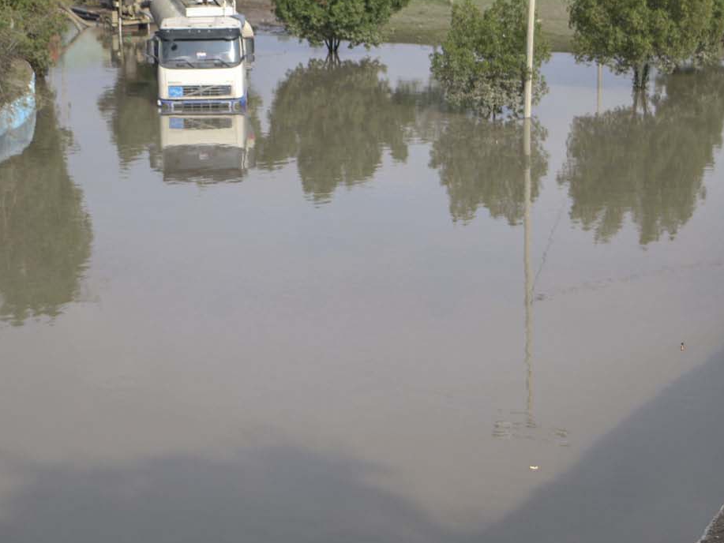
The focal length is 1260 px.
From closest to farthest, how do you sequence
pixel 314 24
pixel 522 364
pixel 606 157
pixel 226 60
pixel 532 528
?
pixel 532 528 < pixel 522 364 < pixel 606 157 < pixel 226 60 < pixel 314 24

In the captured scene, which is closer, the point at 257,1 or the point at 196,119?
the point at 196,119

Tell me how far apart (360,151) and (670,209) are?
20.5 ft

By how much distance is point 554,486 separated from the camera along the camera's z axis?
9387mm

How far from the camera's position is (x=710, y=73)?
32.0m

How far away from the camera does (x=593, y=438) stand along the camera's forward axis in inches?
406

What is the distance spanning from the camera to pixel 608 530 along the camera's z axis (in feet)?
28.5

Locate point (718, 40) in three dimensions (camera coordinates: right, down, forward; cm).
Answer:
(890, -575, 3154)

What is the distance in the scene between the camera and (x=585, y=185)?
19958 mm

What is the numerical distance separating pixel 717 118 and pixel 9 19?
14112 millimetres

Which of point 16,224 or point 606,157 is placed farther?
point 606,157

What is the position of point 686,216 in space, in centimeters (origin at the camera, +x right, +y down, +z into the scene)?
(466, -79, 1810)

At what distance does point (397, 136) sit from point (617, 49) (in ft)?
20.5

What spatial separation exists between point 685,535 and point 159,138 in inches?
660

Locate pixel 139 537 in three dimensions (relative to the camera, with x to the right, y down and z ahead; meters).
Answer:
(-1.51, 1.81, 8.49)

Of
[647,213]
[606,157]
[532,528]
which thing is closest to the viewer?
[532,528]

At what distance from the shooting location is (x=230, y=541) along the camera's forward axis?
8.42 m

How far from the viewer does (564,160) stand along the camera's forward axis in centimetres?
2163

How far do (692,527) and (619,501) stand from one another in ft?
1.95

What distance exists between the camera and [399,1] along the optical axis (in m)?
32.7

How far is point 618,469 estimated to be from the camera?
9707 mm

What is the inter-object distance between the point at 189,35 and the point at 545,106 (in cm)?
759
